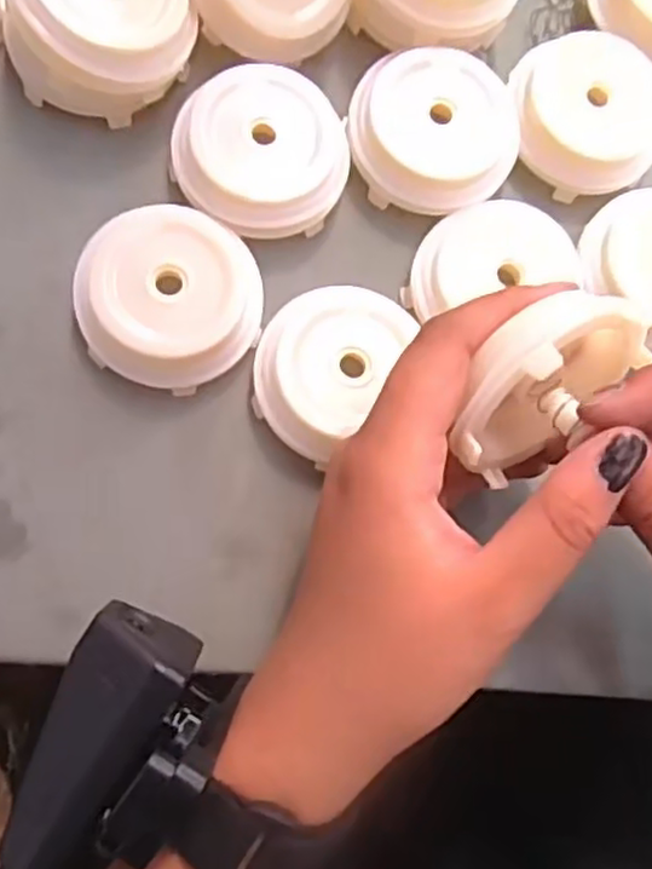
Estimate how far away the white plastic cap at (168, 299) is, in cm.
25.7
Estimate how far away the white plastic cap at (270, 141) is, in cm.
26.7
